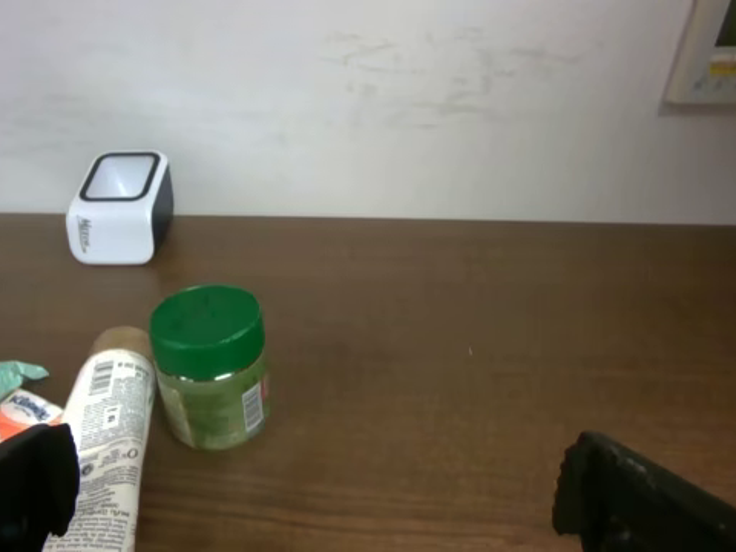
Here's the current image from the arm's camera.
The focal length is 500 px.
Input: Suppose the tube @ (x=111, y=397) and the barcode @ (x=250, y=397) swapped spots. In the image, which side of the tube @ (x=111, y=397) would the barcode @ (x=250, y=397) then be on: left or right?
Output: left
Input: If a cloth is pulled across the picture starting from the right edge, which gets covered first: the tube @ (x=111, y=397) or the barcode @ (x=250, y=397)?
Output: the barcode
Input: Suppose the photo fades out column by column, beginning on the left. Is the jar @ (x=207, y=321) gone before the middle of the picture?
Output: yes
